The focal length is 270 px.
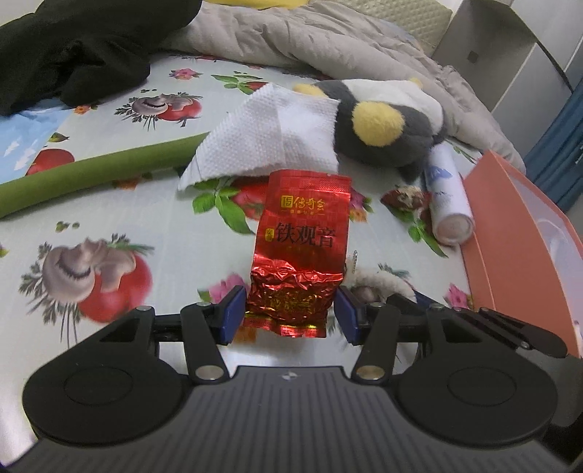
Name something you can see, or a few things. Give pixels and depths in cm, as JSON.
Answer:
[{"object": "penguin plush", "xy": [383, 124], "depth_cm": 25.6}, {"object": "red packet", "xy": [301, 247], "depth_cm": 15.4}, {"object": "tissue", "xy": [270, 135], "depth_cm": 26.2}]

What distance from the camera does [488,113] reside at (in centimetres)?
87.0

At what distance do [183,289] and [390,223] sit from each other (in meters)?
0.244

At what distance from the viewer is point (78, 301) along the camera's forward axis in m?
0.151

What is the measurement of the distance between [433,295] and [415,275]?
0.031 metres

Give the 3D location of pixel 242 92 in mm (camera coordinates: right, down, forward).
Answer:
(-79, -221, 400)

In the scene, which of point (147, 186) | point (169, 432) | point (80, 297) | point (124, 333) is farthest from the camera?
point (147, 186)

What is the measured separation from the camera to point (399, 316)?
0.305 feet

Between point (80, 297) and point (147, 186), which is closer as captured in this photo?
point (80, 297)

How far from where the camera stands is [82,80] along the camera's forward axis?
25.1 centimetres

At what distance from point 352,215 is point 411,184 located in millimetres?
157

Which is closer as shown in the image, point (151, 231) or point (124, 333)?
point (124, 333)

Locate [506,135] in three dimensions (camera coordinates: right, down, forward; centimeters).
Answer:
(169.3, -72.4, 154.7)

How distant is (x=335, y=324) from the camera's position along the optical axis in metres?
0.211

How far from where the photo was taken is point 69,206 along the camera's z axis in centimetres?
19.3

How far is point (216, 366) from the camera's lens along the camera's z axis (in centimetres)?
6.3

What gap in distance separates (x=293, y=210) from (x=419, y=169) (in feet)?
0.998

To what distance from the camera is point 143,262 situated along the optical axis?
0.192 metres
